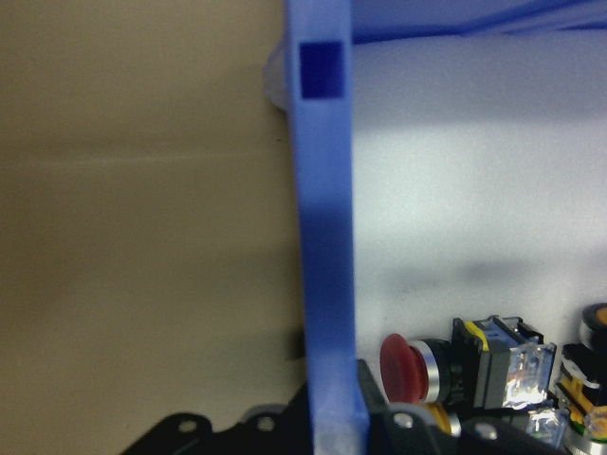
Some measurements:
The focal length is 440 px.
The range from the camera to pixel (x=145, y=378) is 9.3 in.
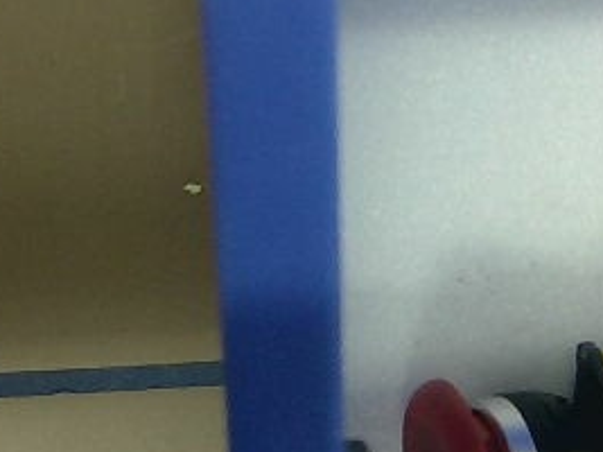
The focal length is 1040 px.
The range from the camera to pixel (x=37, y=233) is 13.8 in.
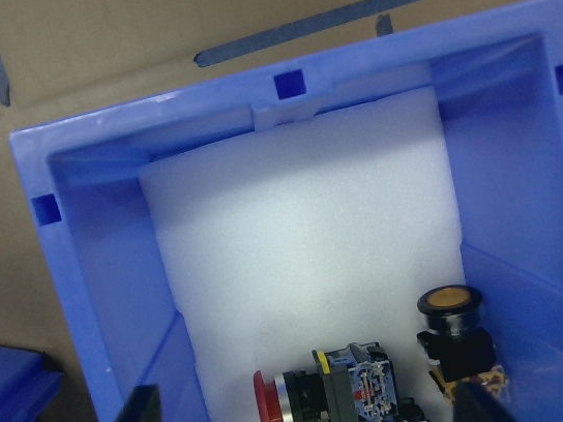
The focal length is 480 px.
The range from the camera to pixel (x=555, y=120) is 7.2 in.
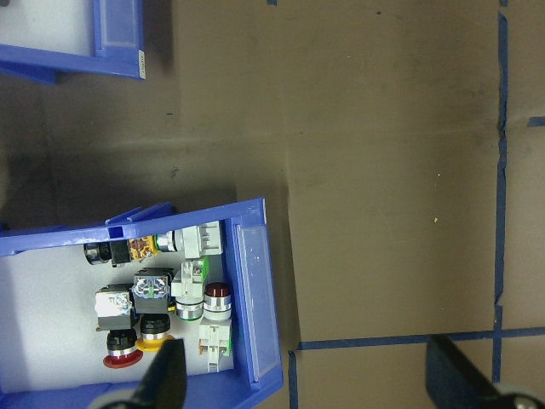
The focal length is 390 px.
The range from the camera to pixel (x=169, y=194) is 16.8 in.
